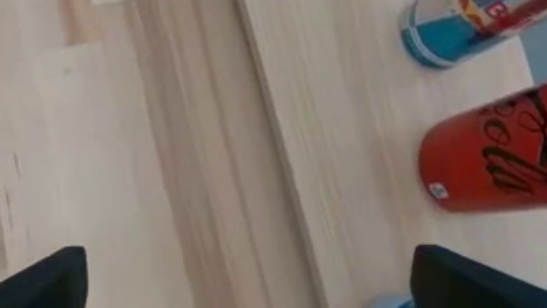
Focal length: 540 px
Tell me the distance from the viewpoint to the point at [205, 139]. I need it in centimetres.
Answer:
37.5 centimetres
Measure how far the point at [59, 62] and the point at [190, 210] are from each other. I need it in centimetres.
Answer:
13.4 centimetres
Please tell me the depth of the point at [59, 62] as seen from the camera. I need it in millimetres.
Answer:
351 millimetres
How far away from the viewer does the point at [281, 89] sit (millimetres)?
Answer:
352 millimetres
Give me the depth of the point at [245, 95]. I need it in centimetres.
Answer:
39.0 centimetres
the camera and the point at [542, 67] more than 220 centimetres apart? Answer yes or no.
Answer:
no
